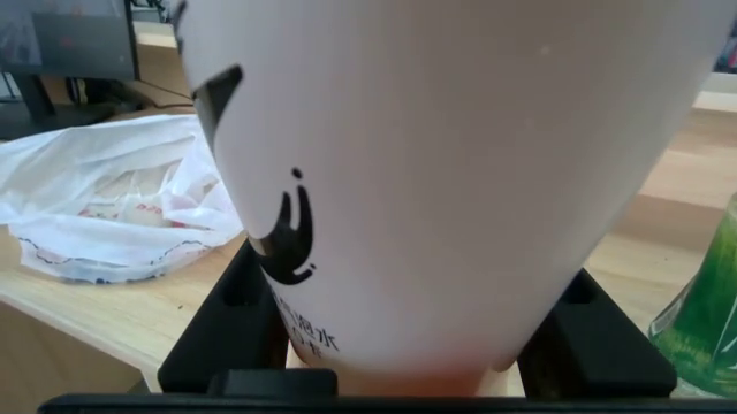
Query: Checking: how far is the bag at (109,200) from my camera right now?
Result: 512mm
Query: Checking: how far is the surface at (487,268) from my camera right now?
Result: 57mm
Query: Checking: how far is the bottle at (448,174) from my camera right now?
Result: 48mm
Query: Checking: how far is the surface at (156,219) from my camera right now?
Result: 477mm
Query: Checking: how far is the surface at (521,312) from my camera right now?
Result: 67mm
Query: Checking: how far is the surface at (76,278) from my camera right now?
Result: 383mm
